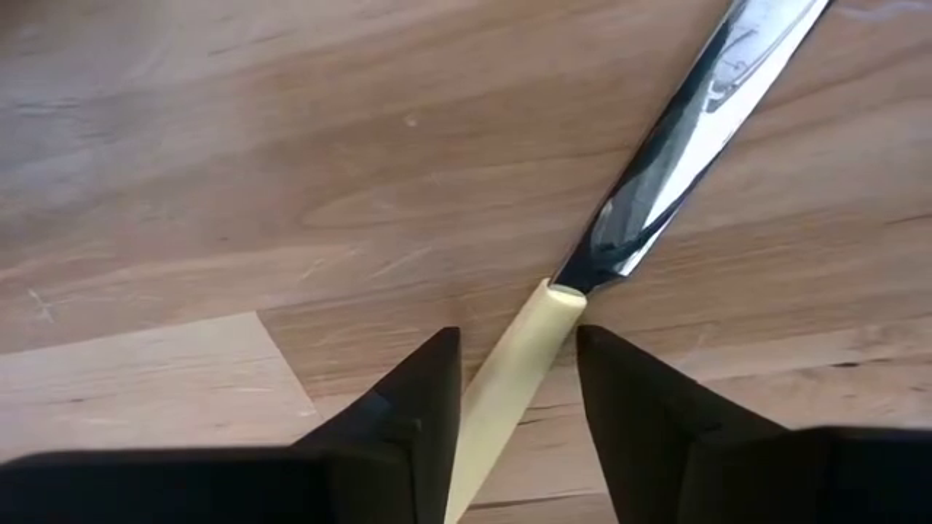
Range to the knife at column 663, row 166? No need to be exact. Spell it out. nine centimetres
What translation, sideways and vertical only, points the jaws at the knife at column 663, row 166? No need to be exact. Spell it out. right: three centimetres, up: four centimetres
